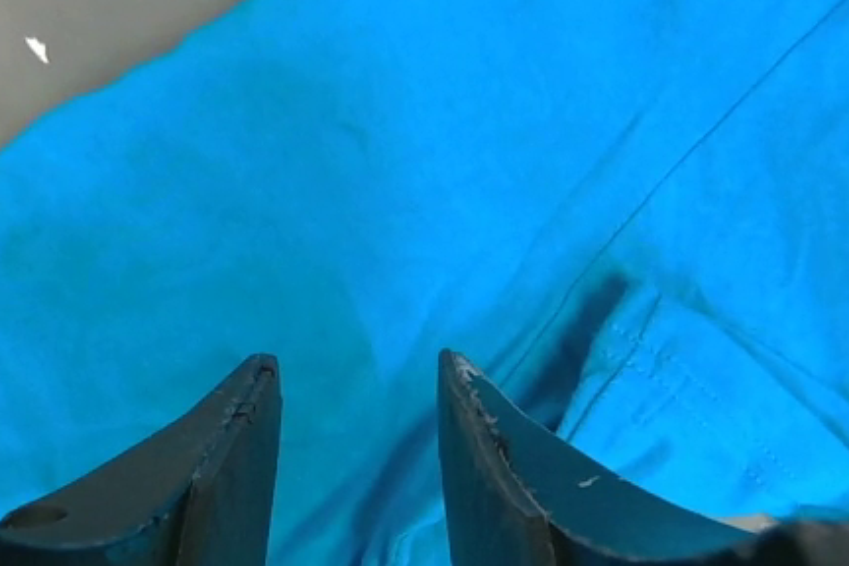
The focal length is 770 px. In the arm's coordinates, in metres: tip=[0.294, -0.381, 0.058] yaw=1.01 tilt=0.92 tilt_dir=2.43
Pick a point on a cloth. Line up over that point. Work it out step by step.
Cloth: pixel (596, 116)
Where the gripper would land: (336, 364)
Error right in the image ≈ 0.062 m
Error up in the image ≈ 0.058 m
Image right, in the arm's axes = (cos(yaw), sin(yaw)) = (cos(1.01), sin(1.01)) = (0.532, 0.847)
Image up, in the arm's axes = (-sin(yaw), cos(yaw)) = (-0.847, 0.532)
Move = error right × image right + error up × image up = 0.062 × (0.532, 0.847) + 0.058 × (-0.847, 0.532) = (-0.016, 0.083) m
Target = tip + move = (0.294, -0.381) + (-0.016, 0.083) = (0.278, -0.298) m
Length of the move = √((-0.016)² + 0.083²) = 0.085 m
Lined up before the move (within 0.02 m)? 0.085 ≥ 0.02, so no
